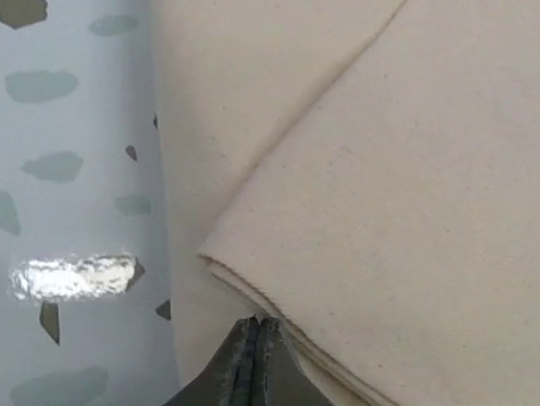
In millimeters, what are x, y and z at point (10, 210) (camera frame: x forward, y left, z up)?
(181, 75, -2)

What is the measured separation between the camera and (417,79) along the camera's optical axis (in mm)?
211

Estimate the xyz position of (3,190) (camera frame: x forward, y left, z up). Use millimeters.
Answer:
(182, 77, 4)

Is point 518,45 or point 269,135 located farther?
point 518,45

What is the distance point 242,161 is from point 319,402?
0.328 ft

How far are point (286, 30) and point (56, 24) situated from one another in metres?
0.073

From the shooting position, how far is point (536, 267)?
0.205 meters

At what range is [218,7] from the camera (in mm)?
197

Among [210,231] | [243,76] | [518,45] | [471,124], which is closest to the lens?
[210,231]

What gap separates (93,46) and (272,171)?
0.242ft

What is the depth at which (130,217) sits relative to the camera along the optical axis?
0.194 meters

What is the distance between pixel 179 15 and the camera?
0.192 meters

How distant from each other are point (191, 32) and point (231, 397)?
5.00 inches

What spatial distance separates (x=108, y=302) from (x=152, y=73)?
0.077 metres

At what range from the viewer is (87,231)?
0.618 ft

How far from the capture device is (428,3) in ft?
0.736

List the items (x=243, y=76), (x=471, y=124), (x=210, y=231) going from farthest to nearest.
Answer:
1. (x=471, y=124)
2. (x=243, y=76)
3. (x=210, y=231)

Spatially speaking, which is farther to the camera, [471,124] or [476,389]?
[471,124]

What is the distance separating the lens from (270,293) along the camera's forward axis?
0.549 feet

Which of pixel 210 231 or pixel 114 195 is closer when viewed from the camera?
pixel 210 231

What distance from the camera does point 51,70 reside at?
19.5 cm

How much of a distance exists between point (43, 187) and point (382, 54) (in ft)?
0.385

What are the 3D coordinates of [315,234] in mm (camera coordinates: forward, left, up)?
(179, -13, -9)
